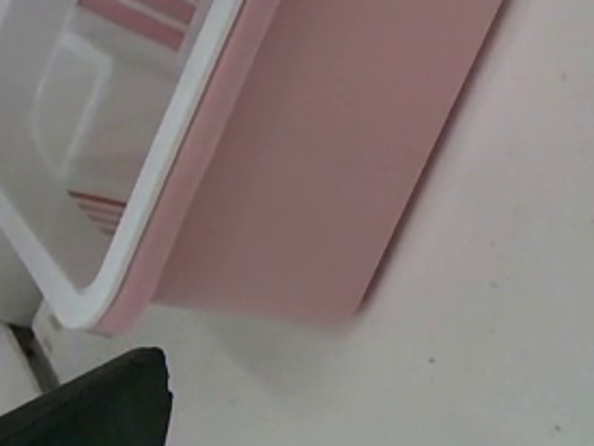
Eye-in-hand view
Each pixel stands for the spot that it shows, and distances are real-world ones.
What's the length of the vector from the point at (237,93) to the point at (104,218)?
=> Estimated: 18.8 centimeters.
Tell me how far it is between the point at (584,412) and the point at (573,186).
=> Straight line: 9.9 centimeters.
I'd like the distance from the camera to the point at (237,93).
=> It's 33.9 centimeters away.
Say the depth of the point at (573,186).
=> The point at (573,186) sits about 35.9 centimeters away.
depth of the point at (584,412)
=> Approximately 32.4 centimeters.
